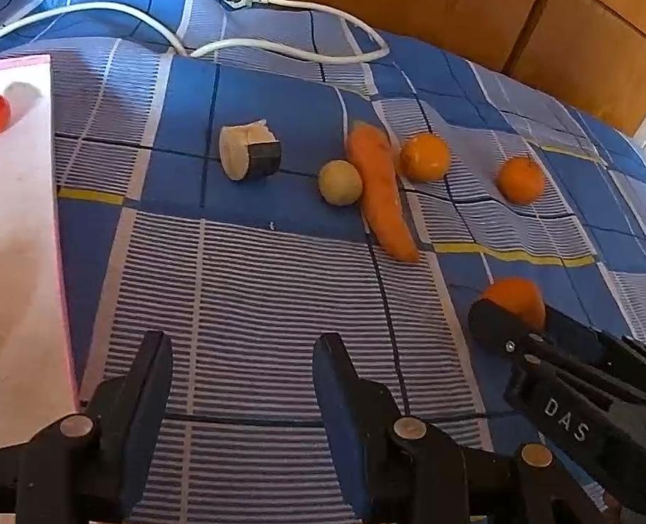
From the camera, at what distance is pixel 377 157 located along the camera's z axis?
0.264 meters

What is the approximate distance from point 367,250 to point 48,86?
22.4cm

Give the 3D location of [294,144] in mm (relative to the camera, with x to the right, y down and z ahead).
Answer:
(-18, -76, 279)

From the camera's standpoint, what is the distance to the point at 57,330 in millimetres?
151

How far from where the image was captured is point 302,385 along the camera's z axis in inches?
7.08

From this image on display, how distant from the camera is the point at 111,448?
71 millimetres

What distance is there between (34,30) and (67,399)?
323mm

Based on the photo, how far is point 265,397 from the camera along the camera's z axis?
17.0cm

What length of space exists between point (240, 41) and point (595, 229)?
1.154ft

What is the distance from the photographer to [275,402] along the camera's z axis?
17.1 cm

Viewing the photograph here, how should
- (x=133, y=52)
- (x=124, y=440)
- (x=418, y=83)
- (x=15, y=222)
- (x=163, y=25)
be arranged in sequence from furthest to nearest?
(x=418, y=83) > (x=163, y=25) > (x=133, y=52) > (x=15, y=222) > (x=124, y=440)

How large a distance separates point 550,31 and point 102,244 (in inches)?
24.03

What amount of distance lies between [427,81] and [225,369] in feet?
1.192

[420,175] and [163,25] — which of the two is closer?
[420,175]

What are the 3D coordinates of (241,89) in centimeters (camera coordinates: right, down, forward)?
(-5.4, -12.1, 28.5)

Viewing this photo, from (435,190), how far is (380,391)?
0.762ft

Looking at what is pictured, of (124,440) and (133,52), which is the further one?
(133,52)

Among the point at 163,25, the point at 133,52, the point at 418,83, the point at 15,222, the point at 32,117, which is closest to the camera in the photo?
the point at 15,222

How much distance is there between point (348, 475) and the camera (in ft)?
0.265

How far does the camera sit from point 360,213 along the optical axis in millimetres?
262

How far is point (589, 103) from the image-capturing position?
596 mm

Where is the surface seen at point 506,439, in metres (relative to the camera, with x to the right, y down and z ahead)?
(0.094, 0.088, 0.192)
